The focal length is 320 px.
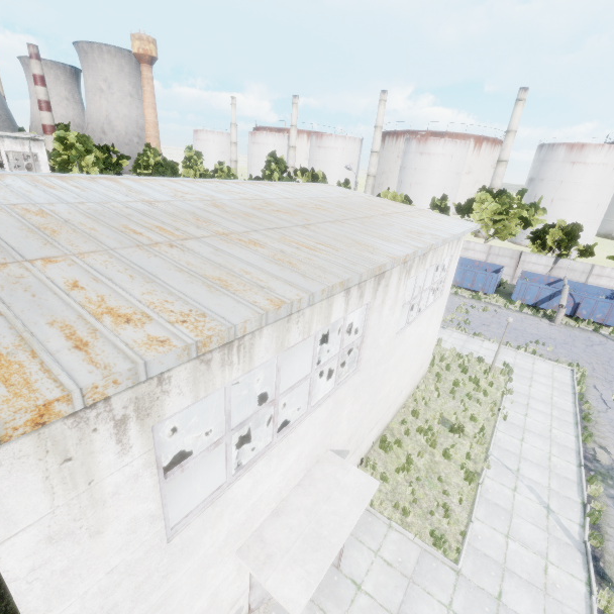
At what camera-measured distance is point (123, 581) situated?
13.2 feet

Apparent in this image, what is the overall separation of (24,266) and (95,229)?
1730 millimetres

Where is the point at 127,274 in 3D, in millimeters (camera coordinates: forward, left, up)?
(4275, 2337, 432)

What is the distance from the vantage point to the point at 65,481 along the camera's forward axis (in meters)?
3.03

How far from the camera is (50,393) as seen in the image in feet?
7.84

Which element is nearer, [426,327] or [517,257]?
[426,327]

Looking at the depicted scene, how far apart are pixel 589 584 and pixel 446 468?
4420mm

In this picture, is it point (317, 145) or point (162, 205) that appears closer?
point (162, 205)

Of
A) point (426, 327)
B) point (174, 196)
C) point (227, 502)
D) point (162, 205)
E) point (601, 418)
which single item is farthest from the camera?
point (601, 418)

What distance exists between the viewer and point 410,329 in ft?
38.6

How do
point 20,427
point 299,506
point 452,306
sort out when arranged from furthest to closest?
point 452,306, point 299,506, point 20,427

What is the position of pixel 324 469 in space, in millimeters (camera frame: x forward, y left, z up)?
(7952, -449, -3986)

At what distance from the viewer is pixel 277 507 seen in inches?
275

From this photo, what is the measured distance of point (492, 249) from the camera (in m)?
35.6

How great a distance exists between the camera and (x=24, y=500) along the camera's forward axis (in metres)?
2.80

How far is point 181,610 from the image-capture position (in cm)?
524

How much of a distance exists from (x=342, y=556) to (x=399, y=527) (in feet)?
6.39

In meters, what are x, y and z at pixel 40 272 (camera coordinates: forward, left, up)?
(3.94, 3.18, 0.42)

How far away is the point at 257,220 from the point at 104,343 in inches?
223

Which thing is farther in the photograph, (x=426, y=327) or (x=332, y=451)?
(x=426, y=327)

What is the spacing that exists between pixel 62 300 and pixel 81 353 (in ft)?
3.47

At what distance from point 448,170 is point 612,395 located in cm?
5824

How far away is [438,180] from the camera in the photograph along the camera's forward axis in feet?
212
